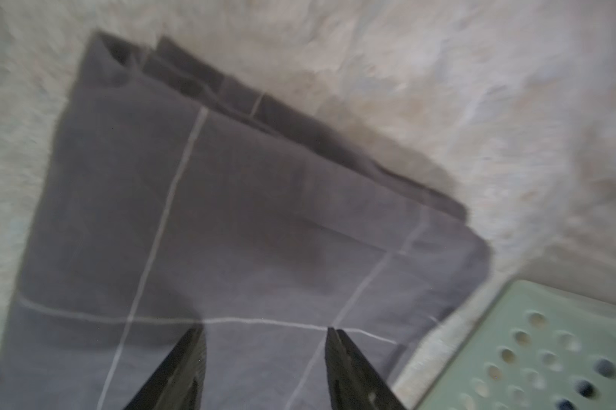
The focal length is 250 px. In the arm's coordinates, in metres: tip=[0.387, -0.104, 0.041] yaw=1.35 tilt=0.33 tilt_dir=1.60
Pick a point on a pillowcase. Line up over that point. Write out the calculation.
Pillowcase: pixel (228, 212)
Where the gripper would land: (259, 296)
Gap right in the image ≈ -0.010 m
Gap up in the image ≈ 0.039 m
Image right, in the arm's axes = (cos(yaw), sin(yaw)) = (cos(1.35), sin(1.35)) = (0.219, 0.976)
Image up, in the arm's axes = (-sin(yaw), cos(yaw)) = (-0.976, 0.219)
Move = gap right × image right + gap up × image up = -0.010 × (0.219, 0.976) + 0.039 × (-0.976, 0.219) = (-0.040, -0.001) m
New position = tip + move = (0.387, -0.104) + (-0.040, -0.001) = (0.347, -0.105) m
Length of the move = √((-0.040)² + (-0.001)²) = 0.040 m
Already lined up (within 0.02 m)? 0.040 ≥ 0.02, so no
